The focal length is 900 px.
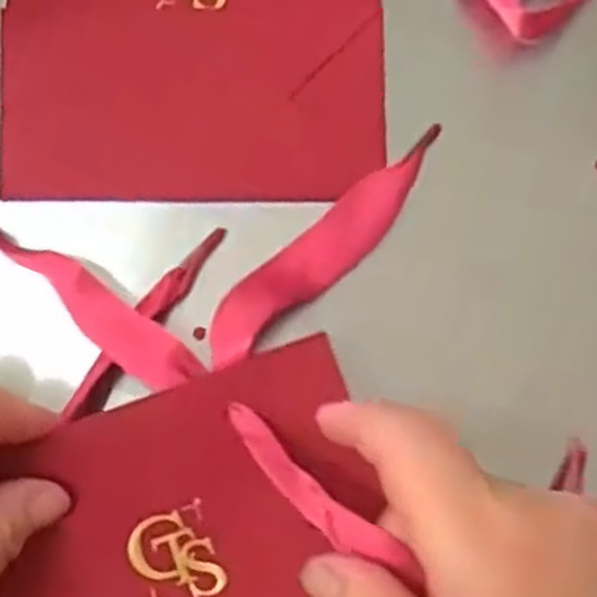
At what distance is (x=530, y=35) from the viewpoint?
351mm

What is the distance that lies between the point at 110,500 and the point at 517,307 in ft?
1.00

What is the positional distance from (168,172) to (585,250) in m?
0.28

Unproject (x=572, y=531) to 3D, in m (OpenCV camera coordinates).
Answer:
(0.063, 0.054, 0.212)

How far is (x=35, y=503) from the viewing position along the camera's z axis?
0.27 metres

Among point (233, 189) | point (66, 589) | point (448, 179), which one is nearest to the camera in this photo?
point (66, 589)

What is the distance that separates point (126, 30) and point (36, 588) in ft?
0.65

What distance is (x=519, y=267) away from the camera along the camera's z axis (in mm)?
519

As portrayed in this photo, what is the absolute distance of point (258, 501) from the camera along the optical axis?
29.2 cm

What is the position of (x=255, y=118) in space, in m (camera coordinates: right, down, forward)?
(-0.016, -0.064, 0.326)

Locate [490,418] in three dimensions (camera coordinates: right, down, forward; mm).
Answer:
(110, 69, 527)

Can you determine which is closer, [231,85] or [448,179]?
[231,85]

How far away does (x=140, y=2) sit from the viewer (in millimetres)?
335

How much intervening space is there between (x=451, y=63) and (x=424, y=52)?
1.6cm

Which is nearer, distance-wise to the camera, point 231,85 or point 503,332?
point 231,85

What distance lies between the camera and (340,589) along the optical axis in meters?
0.25

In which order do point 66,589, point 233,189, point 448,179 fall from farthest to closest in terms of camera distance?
point 448,179, point 233,189, point 66,589

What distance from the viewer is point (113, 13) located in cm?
33.1

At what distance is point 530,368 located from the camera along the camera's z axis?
52.4cm

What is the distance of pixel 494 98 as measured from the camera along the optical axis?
486 mm

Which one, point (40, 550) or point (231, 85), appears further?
point (231, 85)

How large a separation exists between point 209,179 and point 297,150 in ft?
0.11

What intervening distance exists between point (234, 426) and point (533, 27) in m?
0.19
